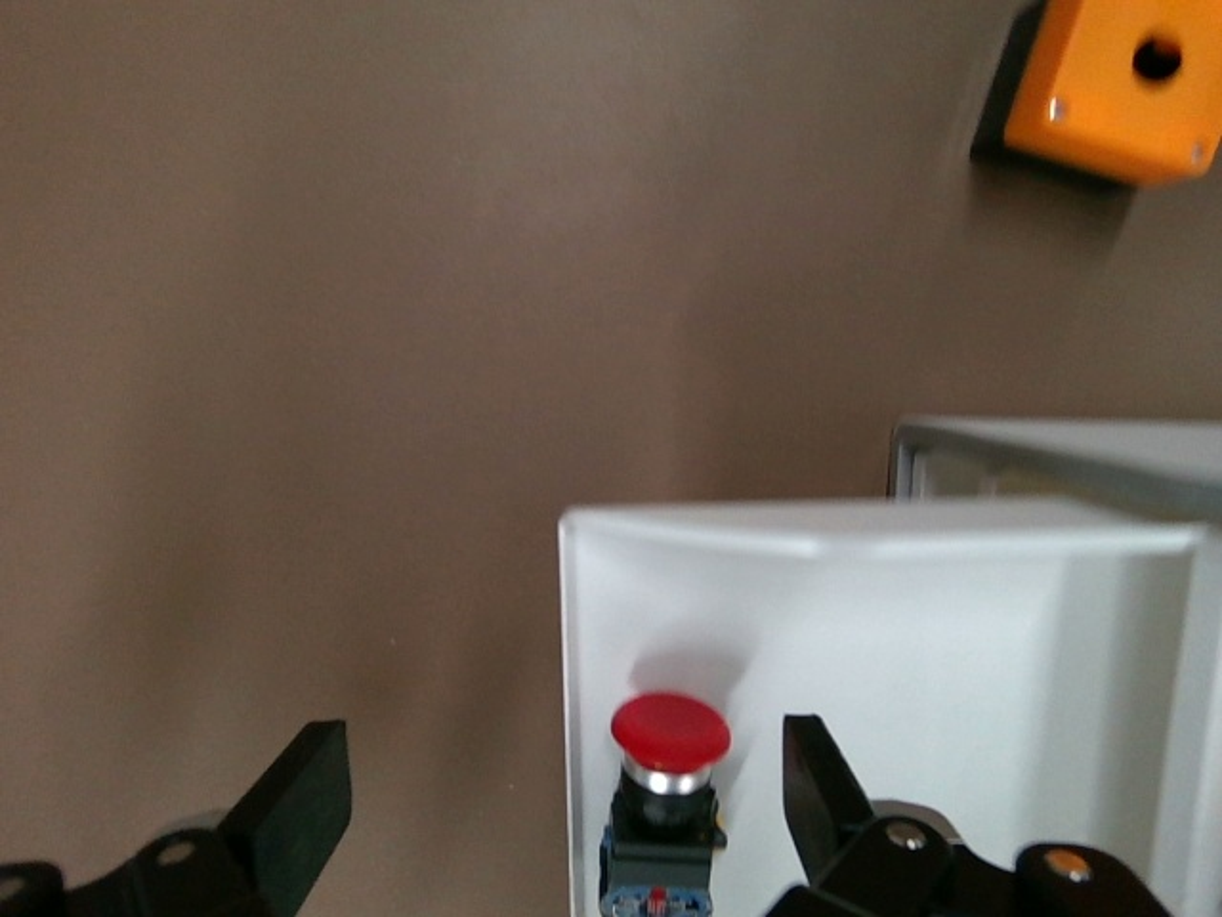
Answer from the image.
Input: Width across the red button at (669, 767), please. Give it in cm. Number only.
Output: 3.9
Input: Please report the distance between the lens and the red button at (669, 767). Give it in cm. Number only.
Output: 23.1
